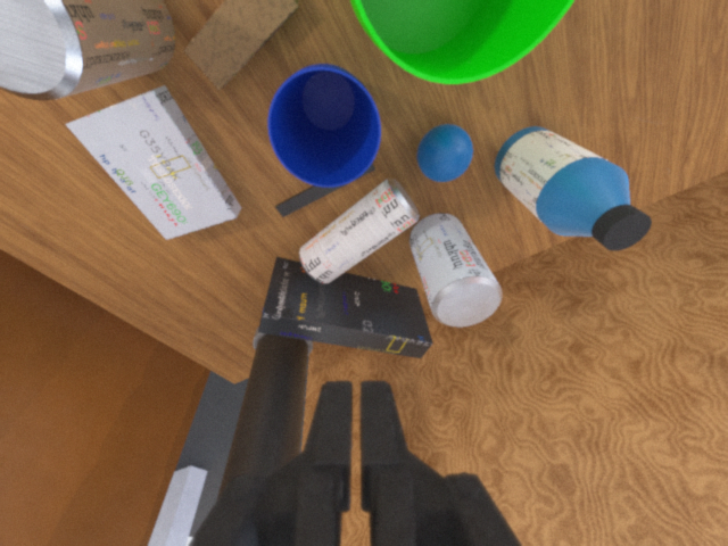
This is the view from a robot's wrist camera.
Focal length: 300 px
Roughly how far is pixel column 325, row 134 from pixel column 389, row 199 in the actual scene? ~0.083 m
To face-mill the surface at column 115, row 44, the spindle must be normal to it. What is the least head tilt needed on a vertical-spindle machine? ~90 deg
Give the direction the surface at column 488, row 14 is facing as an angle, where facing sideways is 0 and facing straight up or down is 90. ~3 deg
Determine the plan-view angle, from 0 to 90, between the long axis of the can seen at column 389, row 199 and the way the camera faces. ~55 deg
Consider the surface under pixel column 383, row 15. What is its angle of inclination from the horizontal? ~0 deg
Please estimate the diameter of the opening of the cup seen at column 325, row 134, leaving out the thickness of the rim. ~0.069 m
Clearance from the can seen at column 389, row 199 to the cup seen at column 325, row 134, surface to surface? ~0.055 m
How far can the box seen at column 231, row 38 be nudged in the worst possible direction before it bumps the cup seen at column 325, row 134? ~0.035 m
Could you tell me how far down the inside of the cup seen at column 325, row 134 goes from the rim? ~0.100 m
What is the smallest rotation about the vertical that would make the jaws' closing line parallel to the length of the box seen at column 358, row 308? ~19 deg
